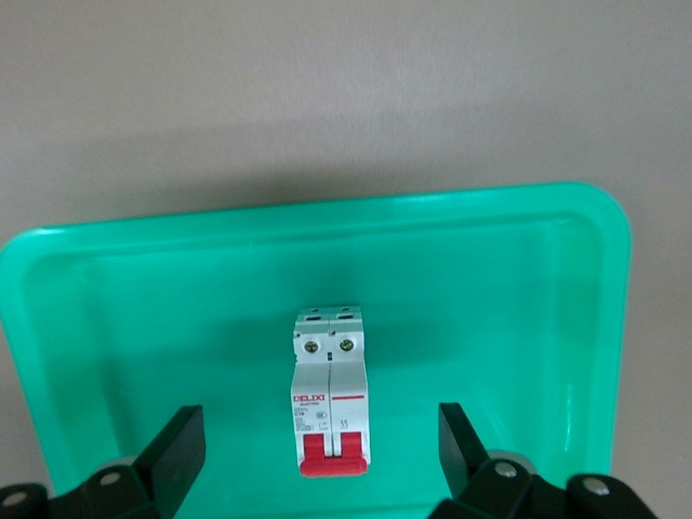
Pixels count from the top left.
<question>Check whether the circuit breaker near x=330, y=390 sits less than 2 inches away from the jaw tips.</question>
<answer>Yes</answer>
